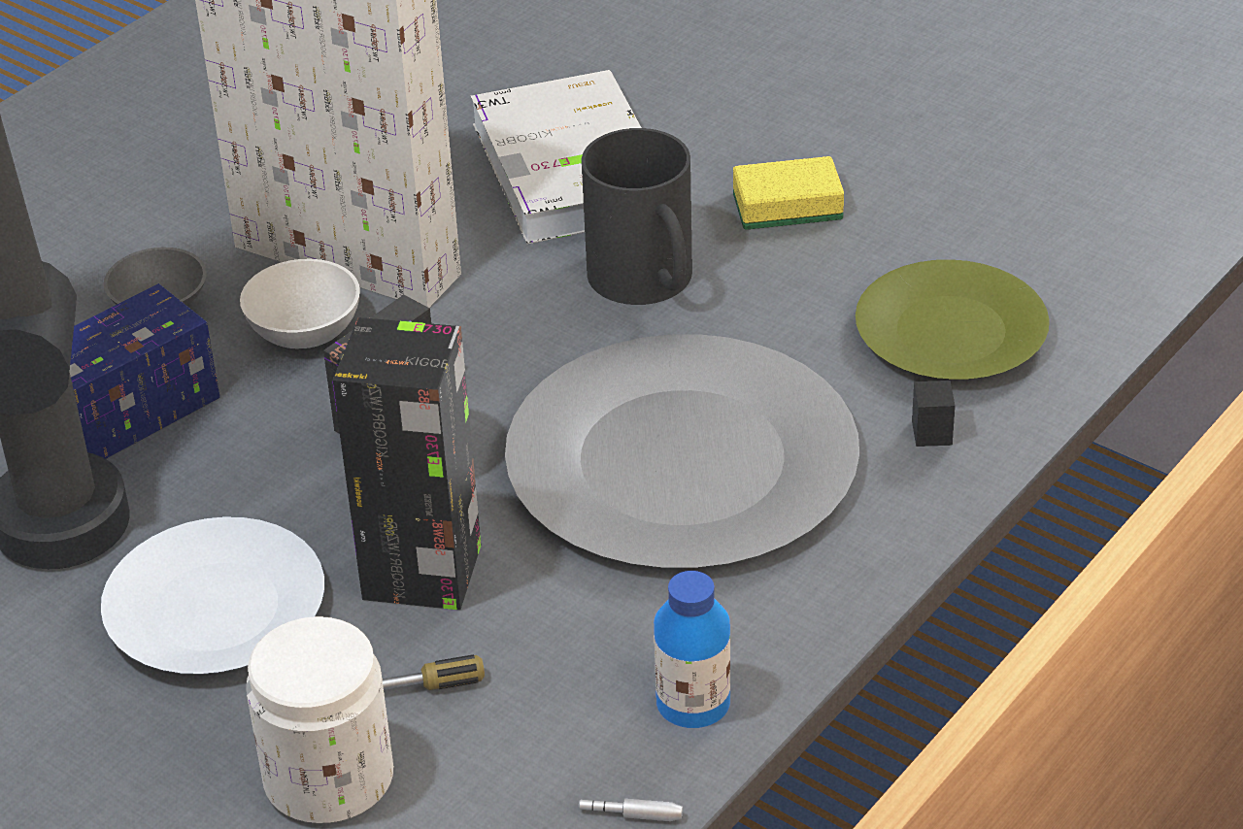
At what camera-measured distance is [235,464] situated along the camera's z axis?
1944 mm

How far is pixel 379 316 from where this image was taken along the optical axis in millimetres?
1945

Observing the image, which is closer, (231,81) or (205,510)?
(205,510)

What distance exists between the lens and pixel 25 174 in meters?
2.25

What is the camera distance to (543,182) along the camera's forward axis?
2.16m

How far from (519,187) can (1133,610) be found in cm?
82.8

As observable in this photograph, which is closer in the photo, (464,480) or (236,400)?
(464,480)

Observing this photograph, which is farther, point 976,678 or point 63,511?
point 976,678

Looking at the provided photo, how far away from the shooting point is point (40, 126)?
230.3 centimetres

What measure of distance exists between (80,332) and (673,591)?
55.5 cm

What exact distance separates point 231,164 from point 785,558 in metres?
0.59

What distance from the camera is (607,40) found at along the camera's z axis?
7.819ft

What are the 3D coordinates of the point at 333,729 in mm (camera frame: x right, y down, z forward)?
(-181, 198, 1610)

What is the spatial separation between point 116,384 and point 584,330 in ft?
1.24

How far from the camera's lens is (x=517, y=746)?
1716 mm

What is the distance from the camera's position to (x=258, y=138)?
6.751 ft

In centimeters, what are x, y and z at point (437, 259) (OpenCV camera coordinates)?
(-14.9, -12.5, 207.0)
